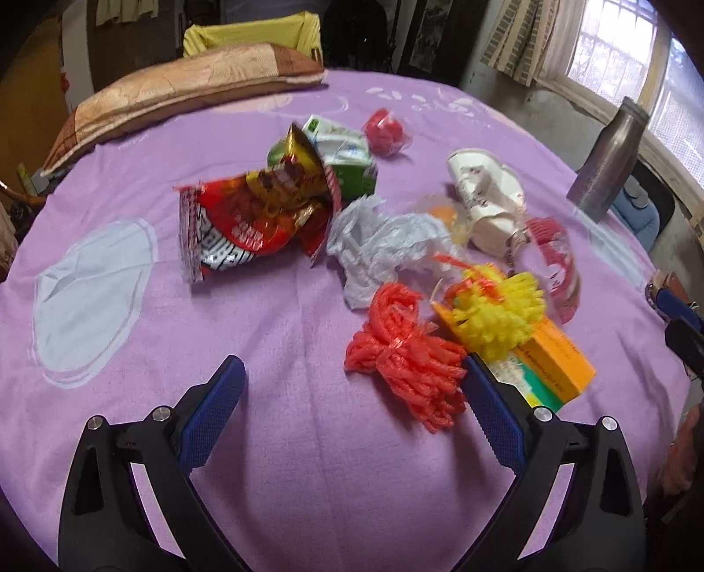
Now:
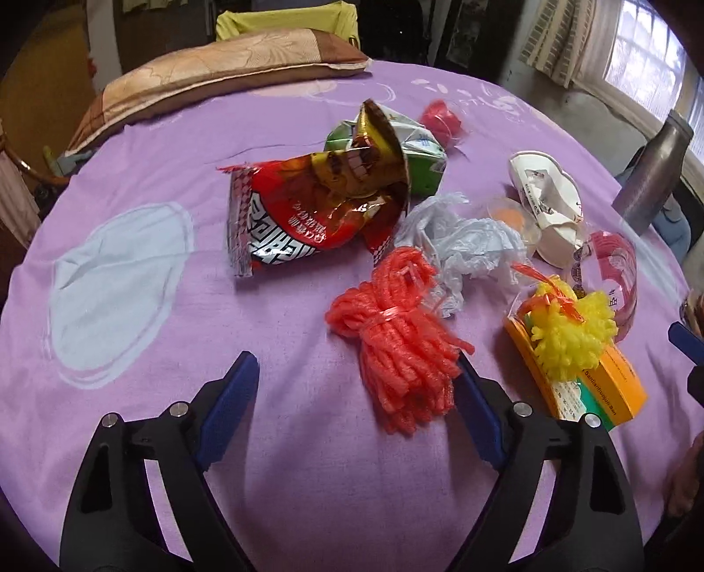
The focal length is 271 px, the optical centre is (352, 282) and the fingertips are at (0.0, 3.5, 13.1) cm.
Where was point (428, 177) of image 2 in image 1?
[363, 182]
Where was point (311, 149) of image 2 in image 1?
[256, 165]
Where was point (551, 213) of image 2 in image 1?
[485, 206]
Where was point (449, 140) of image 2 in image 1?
[391, 146]
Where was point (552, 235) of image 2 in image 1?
[486, 226]
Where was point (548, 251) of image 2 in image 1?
[484, 240]
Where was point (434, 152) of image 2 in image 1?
[362, 159]
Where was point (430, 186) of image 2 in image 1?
[367, 190]
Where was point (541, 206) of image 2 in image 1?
[475, 199]
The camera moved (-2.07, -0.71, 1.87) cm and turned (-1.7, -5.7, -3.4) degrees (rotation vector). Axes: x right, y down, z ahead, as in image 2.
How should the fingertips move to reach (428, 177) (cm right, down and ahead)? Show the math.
Match in image 1: (363, 182)
Lens distortion: too large to triangulate
Depth ≈ 16.7 cm
Right of the camera ≈ 5.0 cm
Down from the camera ≈ -7.1 cm
From the fingertips = (right, down, depth) − fingertips = (5.0, -7.1, 16.7) − (0.0, 3.5, 13.1) = (5.0, -10.6, 3.6) cm
Between the fingers? no
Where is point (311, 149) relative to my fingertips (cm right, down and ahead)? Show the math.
Match in image 1: (256, 165)
Lens distortion: too large to triangulate
Depth ≈ 22.7 cm
Right of the camera ≈ -3.8 cm
Down from the camera ≈ -12.3 cm
From the fingertips = (right, down, depth) − fingertips = (-3.8, -12.3, 22.7) − (0.0, 3.5, 13.1) = (-3.8, -15.8, 9.6) cm
Between the fingers? no
